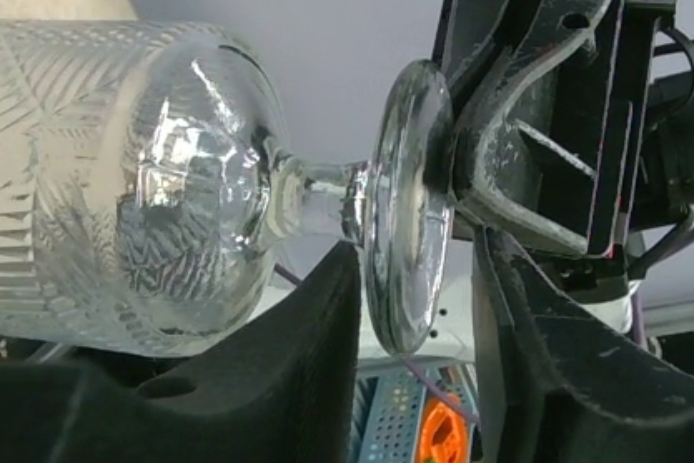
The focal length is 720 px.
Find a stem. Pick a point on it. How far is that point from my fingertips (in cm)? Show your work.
Where the fingertips would meet: at (424, 245), depth ≈ 14.9 cm
Stem: at (317, 189), depth ≈ 13.9 cm
Forward = object depth - fingertip depth = 13.9 - 14.9 = -1.0 cm
Right of the fingertips ≈ -2.1 cm
Down from the fingertips ≈ -1.2 cm
Total distance = √(forward² + right² + down²) = √((-1.0)² + (-2.1)² + (-1.2)²) = 2.6 cm
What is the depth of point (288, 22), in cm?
80.8
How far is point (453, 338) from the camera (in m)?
0.57
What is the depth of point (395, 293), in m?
0.13
